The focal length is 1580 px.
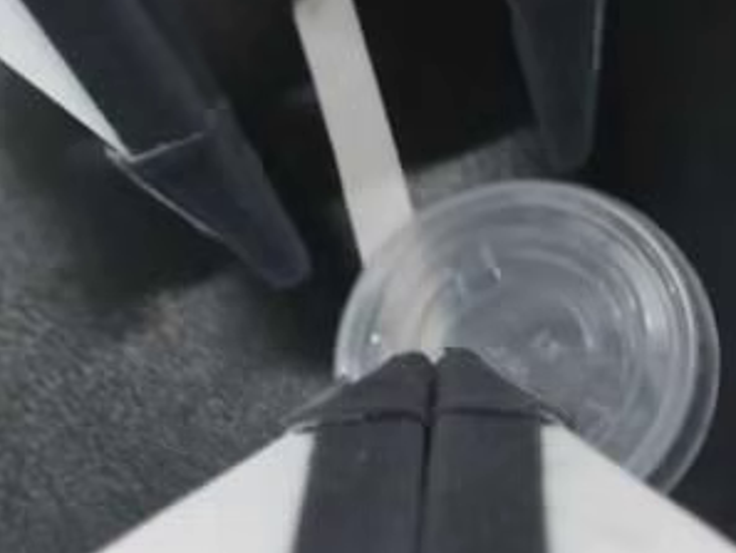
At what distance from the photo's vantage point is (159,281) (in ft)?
0.799

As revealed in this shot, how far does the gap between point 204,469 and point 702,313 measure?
0.250 feet

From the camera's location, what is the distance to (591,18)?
0.199m

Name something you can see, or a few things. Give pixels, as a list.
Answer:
- cup (558, 323)

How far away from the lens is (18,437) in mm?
242

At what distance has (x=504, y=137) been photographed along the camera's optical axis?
234 millimetres

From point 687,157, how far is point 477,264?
0.042 meters

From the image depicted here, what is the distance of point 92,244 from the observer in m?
0.249

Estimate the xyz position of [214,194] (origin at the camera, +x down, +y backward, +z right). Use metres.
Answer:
(-0.010, -0.201, -0.019)

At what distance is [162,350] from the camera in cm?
24.0

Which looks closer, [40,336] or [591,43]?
[591,43]

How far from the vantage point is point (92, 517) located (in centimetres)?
23.4

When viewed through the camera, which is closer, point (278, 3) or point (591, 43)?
point (591, 43)

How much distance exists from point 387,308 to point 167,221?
0.058 meters

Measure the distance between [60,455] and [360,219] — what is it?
5.8 cm

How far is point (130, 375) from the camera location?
0.787 feet

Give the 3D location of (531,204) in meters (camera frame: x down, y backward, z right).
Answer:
(-0.009, -0.200, 0.021)
